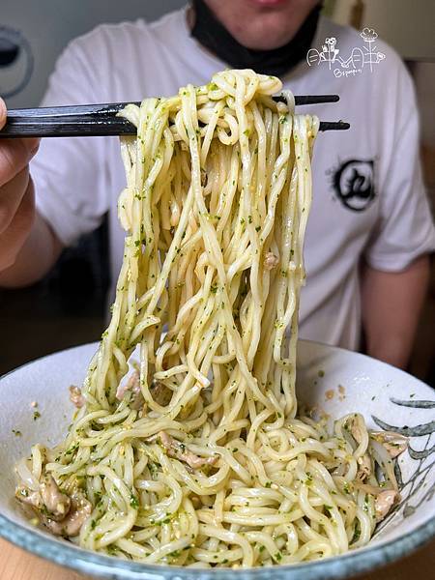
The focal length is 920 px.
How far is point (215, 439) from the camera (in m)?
0.428
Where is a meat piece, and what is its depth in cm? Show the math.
Location: (56, 507)
Edge pixels: (17, 487), (84, 521)
Span in pixels = sqrt((84 - 17)^2 + (521 - 487)^2) = 75 px
True span: about 3.3 cm
Distance = focal length * true span / span in pixels = 920 * 3.3 / 75 = 40.5 cm
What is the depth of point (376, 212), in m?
0.592
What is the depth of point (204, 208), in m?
0.416
